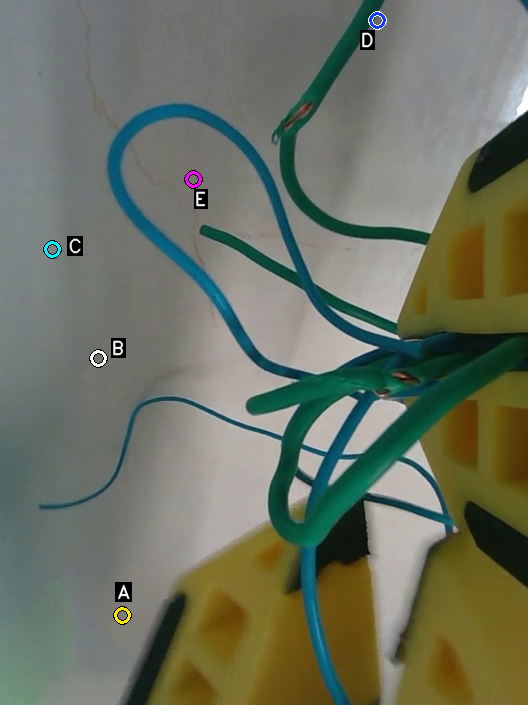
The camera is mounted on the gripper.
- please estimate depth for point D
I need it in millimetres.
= 126
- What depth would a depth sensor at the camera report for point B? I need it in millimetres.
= 192
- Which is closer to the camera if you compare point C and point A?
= point C
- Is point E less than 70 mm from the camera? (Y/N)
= N.
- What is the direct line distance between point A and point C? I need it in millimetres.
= 267
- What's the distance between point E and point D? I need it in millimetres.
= 73
